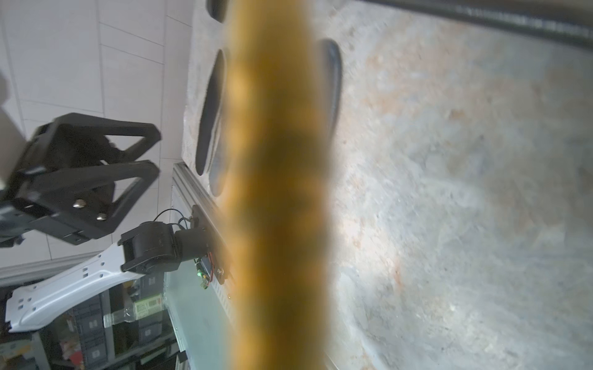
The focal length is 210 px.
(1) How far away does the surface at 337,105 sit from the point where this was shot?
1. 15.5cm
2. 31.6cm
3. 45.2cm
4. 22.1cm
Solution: 4.
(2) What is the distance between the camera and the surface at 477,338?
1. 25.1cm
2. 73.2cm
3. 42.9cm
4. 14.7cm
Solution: 4.
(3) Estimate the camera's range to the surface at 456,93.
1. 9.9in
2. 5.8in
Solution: 2.
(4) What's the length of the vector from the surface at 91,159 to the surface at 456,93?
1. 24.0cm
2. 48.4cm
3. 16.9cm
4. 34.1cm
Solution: 4.
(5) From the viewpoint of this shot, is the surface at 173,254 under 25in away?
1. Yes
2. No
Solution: 1.
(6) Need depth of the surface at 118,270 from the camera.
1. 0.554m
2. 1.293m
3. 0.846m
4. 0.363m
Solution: 4.
